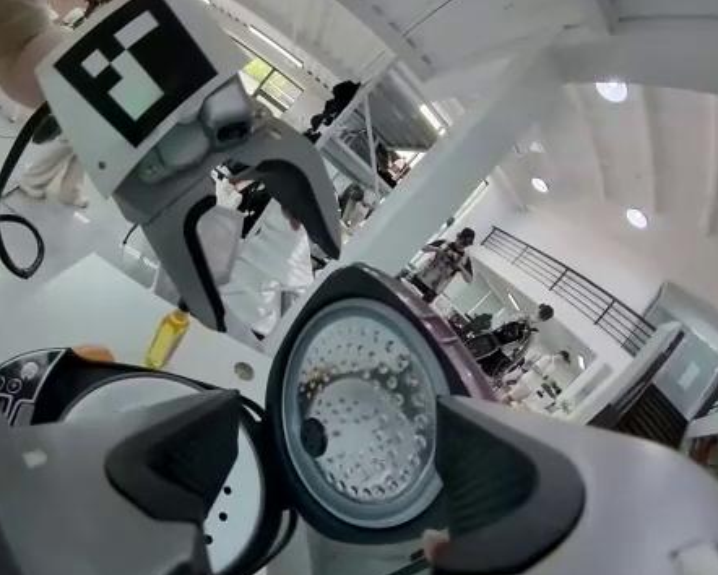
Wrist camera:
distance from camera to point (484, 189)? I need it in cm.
564.7 cm
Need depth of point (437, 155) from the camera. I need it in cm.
105.4 cm
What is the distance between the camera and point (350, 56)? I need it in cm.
262.7 cm
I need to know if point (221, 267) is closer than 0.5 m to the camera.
no
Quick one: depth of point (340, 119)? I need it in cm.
101.1 cm
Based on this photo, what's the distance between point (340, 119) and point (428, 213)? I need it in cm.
61.7 cm
